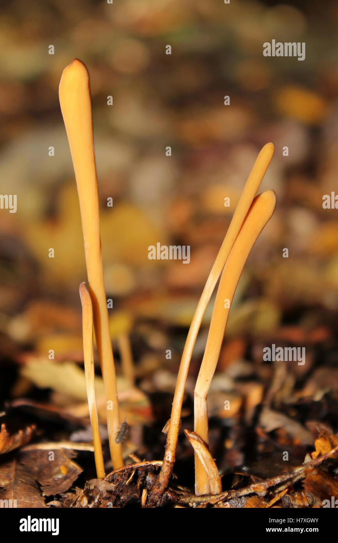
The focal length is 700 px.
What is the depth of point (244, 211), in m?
0.155
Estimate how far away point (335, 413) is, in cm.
20.8
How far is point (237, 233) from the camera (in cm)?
15.6
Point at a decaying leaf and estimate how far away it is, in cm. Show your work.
Pixel: (52, 468)
Edge pixels: (20, 454), (75, 479)
Span in pixels = √((75 − 20)² + (479 − 454)²) = 60 px
Real span ≈ 1.5 cm
Depth = focal length × real span / span in pixels = 700 × 1.5 / 60 = 17.5 cm
